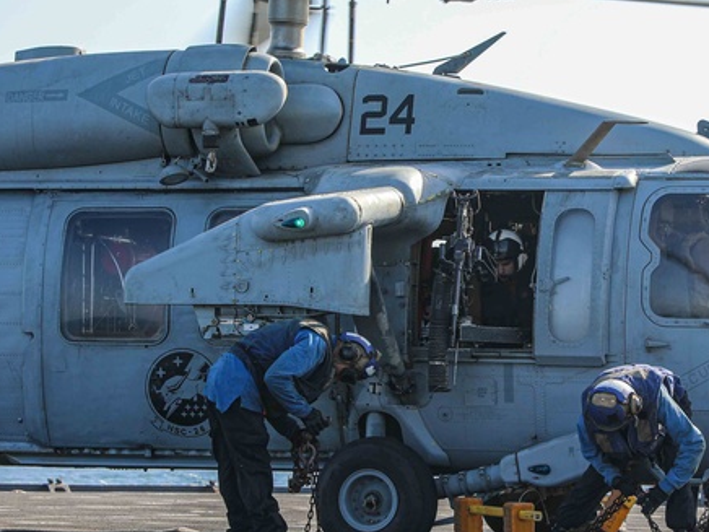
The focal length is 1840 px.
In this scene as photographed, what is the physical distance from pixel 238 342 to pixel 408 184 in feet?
5.89

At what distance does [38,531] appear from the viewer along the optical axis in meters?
17.5

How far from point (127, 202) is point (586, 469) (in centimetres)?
465

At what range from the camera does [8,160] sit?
15882 mm

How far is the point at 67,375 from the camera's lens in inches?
607

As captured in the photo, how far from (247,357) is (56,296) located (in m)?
2.55

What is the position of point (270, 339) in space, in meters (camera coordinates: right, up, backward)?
(-0.62, -0.54, -13.65)

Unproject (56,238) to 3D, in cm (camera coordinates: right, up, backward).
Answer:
(-249, 23, -1563)

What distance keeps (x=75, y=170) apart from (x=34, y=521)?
478cm

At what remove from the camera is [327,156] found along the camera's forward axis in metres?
15.4

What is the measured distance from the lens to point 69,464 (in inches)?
612

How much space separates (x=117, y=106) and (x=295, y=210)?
107 inches

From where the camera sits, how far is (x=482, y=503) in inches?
542

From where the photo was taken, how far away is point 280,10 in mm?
15642

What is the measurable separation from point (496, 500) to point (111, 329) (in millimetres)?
3562

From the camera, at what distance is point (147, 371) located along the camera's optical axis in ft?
49.9

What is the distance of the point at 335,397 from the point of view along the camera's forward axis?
1483cm

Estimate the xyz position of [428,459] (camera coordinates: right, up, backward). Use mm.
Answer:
(587, -1538, -14594)
